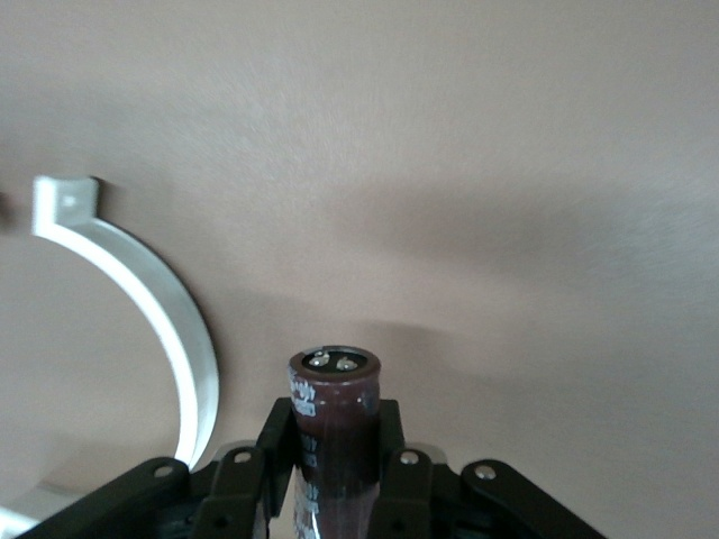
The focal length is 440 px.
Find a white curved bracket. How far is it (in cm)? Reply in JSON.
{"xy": [169, 326], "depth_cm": 18.4}
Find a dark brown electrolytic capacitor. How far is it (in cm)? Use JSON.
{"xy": [333, 400], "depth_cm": 12.8}
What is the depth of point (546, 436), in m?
0.199
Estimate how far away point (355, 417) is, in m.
0.130
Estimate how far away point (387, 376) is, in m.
0.202
